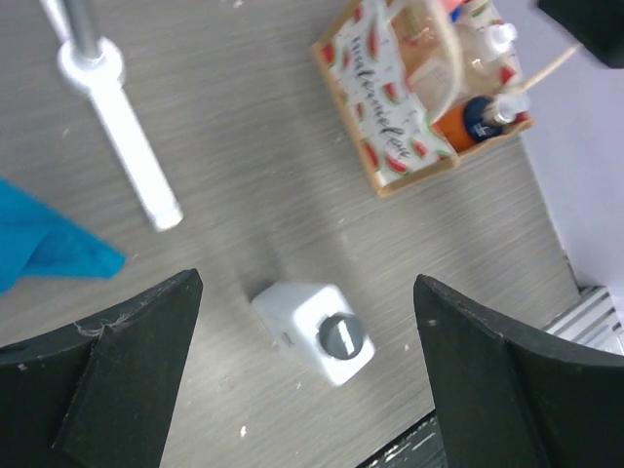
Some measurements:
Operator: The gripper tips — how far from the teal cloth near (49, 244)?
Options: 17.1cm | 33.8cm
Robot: 33.8cm
